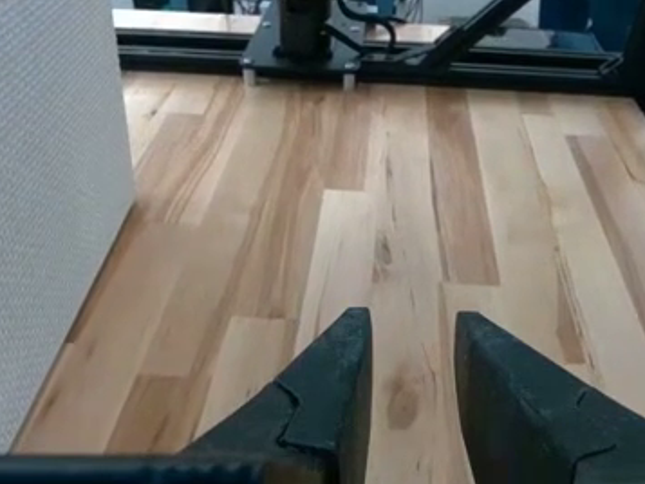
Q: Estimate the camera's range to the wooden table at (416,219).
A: 0.463 m
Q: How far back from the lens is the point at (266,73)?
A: 0.647 m
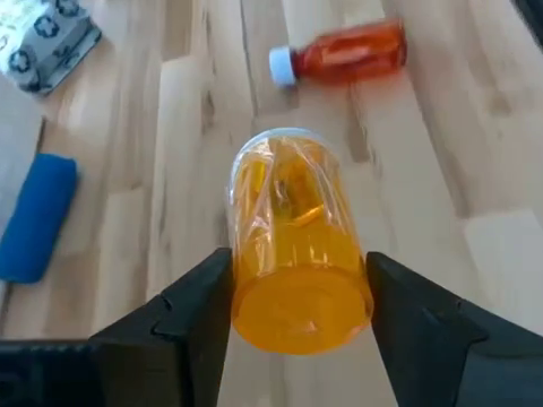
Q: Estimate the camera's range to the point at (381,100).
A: 0.290 m
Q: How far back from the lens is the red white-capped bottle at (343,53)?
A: 0.290 m
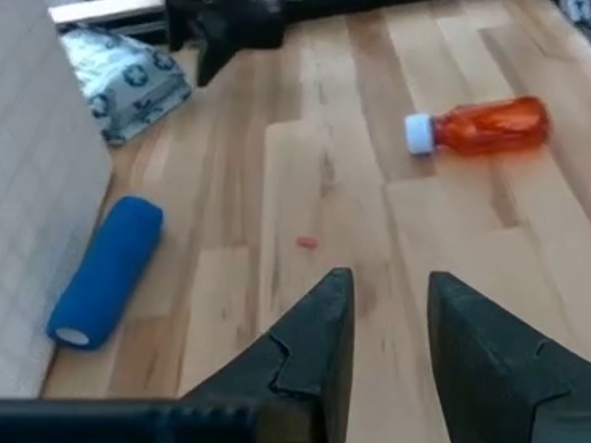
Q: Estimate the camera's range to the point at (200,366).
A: 0.320 m
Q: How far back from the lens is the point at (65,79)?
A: 0.403 m
